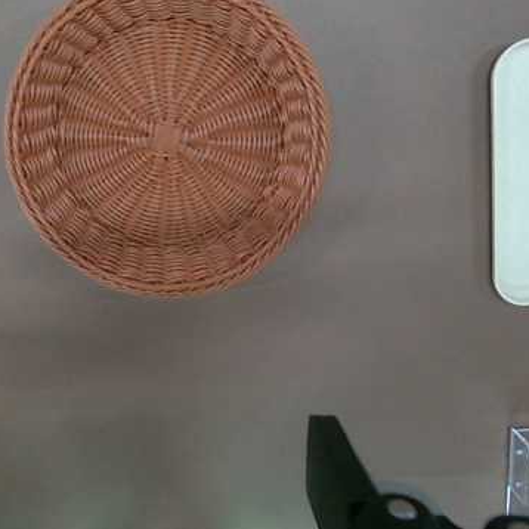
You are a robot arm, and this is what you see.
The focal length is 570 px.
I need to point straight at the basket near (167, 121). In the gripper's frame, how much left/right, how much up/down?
left by 3 mm; up by 99 mm
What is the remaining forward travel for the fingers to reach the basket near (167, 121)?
around 415 mm
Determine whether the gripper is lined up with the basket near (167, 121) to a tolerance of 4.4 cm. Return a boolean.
false
